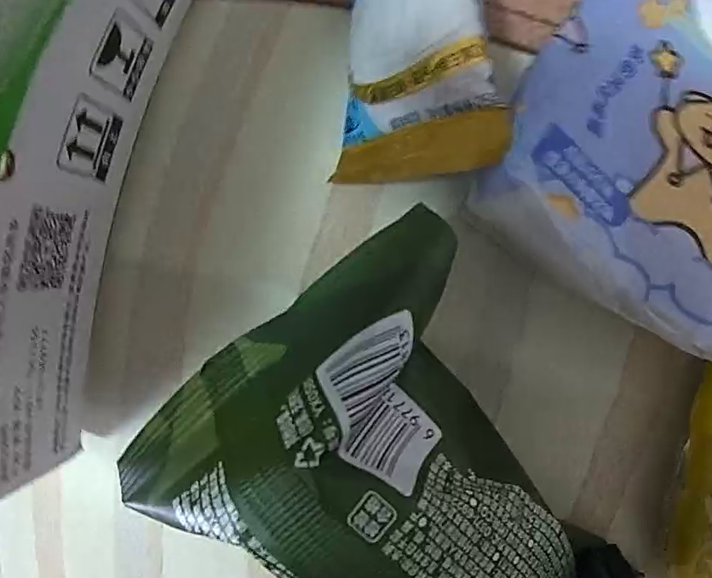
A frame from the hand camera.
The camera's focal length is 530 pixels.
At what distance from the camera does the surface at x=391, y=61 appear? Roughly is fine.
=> approximately 4 inches
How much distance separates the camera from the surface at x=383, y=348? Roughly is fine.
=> approximately 3 inches
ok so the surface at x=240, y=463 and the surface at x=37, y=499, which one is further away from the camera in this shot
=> the surface at x=37, y=499
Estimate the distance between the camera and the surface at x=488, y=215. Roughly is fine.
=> approximately 4 inches
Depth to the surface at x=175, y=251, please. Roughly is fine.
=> approximately 5 inches
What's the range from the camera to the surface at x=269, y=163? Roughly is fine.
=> approximately 5 inches
